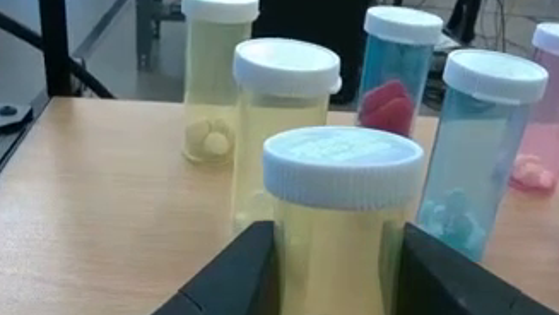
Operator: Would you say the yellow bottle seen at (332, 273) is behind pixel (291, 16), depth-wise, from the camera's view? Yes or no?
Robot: No.
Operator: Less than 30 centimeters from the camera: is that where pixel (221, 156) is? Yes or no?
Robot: Yes.
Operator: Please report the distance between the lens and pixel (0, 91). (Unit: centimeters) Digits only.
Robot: 240.8
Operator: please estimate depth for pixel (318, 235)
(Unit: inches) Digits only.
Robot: 3.6
